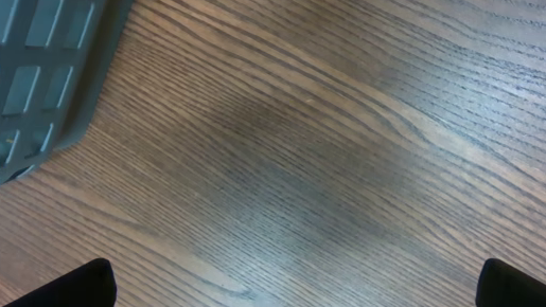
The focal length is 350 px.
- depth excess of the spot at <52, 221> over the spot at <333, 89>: 0.076 metres
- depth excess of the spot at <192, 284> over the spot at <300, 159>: 0.038 metres
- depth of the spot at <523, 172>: 0.188 metres
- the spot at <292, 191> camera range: 0.226 metres
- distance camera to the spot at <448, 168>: 0.199 metres
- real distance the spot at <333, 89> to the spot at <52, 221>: 0.246 metres
